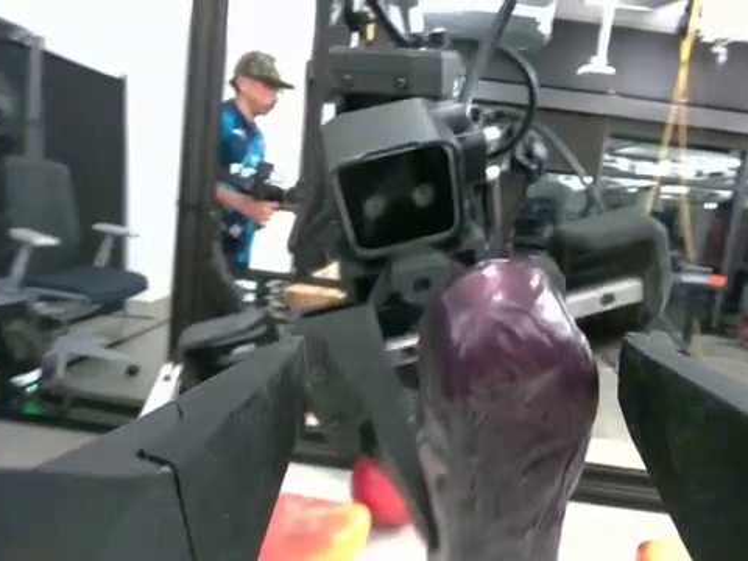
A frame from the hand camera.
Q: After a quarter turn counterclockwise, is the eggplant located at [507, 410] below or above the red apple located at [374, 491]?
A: above
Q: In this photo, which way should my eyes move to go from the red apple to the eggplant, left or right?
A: right
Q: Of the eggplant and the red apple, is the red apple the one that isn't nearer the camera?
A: yes
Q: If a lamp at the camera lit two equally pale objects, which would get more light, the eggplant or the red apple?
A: the eggplant
